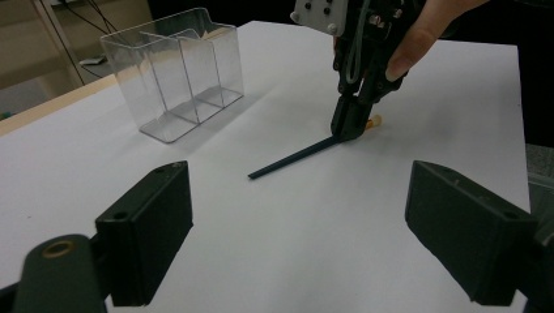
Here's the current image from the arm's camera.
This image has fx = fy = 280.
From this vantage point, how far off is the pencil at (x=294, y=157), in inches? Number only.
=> 10.5
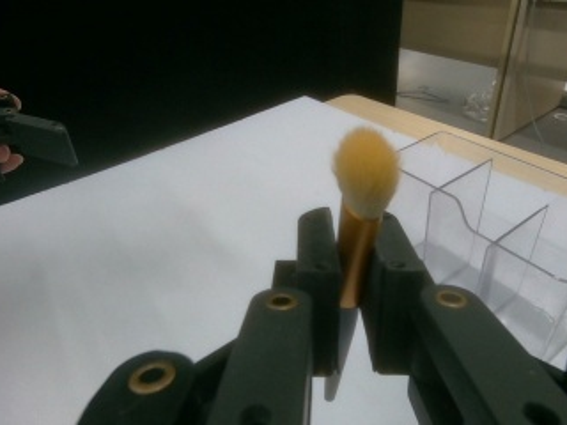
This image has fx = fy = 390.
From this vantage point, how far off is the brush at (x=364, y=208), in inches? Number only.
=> 3.1
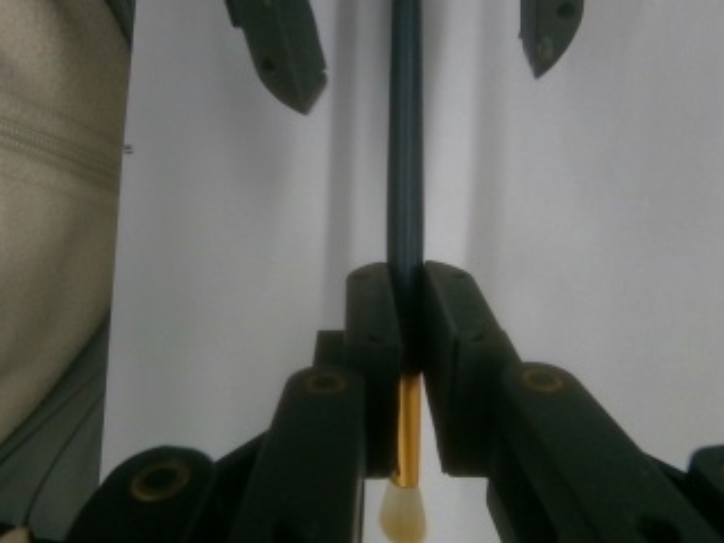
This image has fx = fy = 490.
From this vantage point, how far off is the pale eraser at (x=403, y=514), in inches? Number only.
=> 3.7
